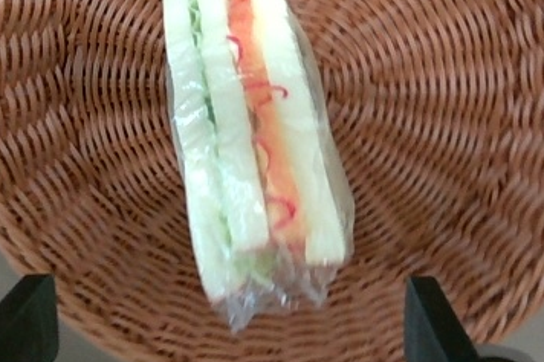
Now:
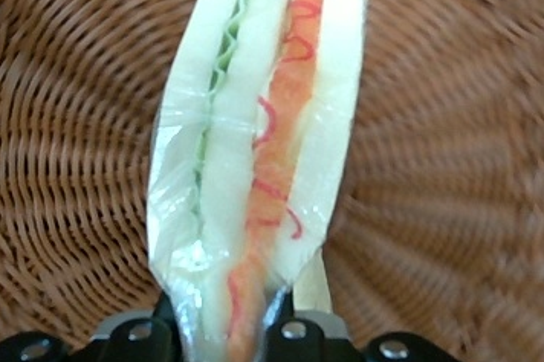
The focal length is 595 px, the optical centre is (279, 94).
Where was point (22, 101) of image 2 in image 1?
[91, 85]
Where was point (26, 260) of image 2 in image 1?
[130, 212]
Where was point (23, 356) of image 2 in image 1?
on the gripper
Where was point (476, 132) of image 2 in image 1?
[457, 2]
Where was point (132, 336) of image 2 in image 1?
on the gripper
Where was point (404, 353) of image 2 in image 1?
on the gripper
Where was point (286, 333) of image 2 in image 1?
on the gripper
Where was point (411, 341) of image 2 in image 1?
on the gripper
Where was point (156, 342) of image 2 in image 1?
on the gripper
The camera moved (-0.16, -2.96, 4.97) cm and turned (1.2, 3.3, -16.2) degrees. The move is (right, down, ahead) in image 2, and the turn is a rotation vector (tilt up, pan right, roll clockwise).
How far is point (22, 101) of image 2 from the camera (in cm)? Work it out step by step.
Same point in image 1: (91, 85)
Lens distortion: small
Corrected for the turn = (91, 85) rotated by (-1.2, -3.3, 16.2) degrees = (62, 39)
Shift in y = 39 - 101 = -62 px
Pixels from centre = 39 - 94 = -55 px
Depth = (focal length · move down - pixels from centre · move ahead) / shift = (595 · (-2.96) - (-55) · 4.97) / (-62) = (-1761.2 - (-273.35)) / (-62) = -1487.85 / (-62) = 24.0 cm
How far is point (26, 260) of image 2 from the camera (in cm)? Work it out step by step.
Same point in image 1: (130, 212)
Lens distortion: small
Corrected for the turn = (130, 212) rotated by (-1.2, -3.3, 16.2) degrees = (63, 175)
Shift in y = 175 - 260 = -85 px
Pixels from centre = 175 - 94 = 81 px
Depth = (focal length · move down - pixels from centre · move ahead) / shift = (595 · (-2.96) - 81 · 4.97) / (-85) = (-1761.2 - 402.57) / (-85) = -2163.77 / (-85) = 25.5 cm
